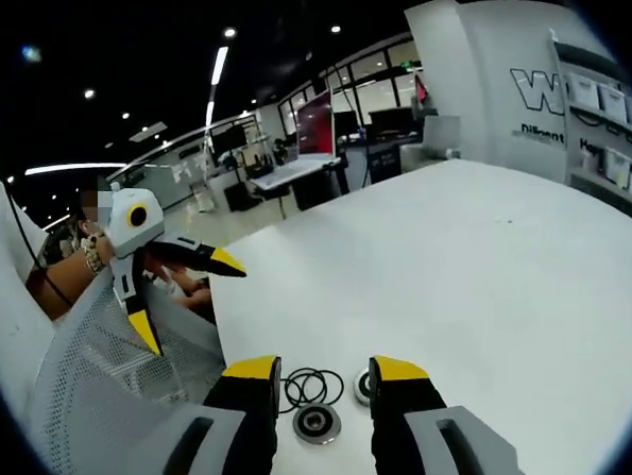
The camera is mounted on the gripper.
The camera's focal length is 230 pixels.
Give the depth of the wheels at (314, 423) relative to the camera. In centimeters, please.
15cm
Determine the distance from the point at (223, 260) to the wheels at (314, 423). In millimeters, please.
203mm
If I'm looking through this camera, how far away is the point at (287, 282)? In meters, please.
0.38m
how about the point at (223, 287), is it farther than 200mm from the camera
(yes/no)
yes
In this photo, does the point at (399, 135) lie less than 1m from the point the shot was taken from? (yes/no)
no
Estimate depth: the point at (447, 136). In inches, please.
69in
